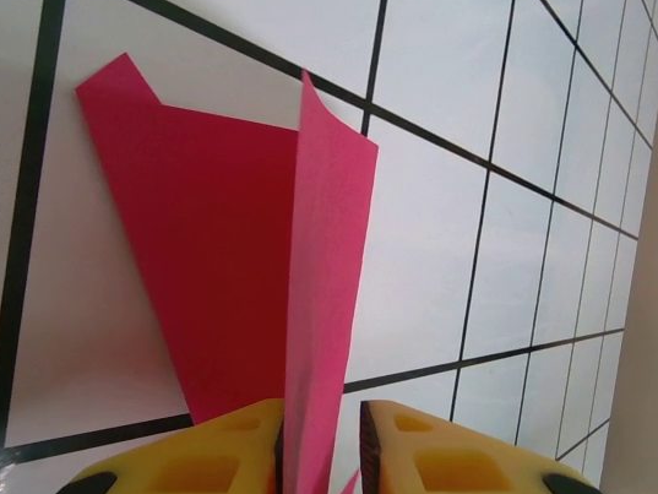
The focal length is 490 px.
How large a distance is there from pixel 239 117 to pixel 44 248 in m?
0.058

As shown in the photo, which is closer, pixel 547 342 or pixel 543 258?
pixel 543 258

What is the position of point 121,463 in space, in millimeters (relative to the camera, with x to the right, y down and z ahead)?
(-29, 30, 67)

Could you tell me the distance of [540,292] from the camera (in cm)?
32.1

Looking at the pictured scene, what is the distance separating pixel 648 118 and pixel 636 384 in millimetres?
304

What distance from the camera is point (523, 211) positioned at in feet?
0.928

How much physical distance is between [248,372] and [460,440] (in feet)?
0.248

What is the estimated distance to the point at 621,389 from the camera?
1.901ft

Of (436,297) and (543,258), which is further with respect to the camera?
(543,258)

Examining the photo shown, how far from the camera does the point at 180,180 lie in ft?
0.376

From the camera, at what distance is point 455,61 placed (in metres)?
0.206

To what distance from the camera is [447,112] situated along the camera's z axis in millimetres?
207

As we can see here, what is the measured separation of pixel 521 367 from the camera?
31.0 centimetres

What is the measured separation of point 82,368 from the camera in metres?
0.106

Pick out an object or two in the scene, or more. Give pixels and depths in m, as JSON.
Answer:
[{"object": "paper", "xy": [208, 242], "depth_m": 0.122}]

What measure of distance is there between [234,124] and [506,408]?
258 mm

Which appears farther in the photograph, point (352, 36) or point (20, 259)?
point (352, 36)

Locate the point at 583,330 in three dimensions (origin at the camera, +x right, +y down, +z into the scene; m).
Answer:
(0.217, 0.071, 0.413)
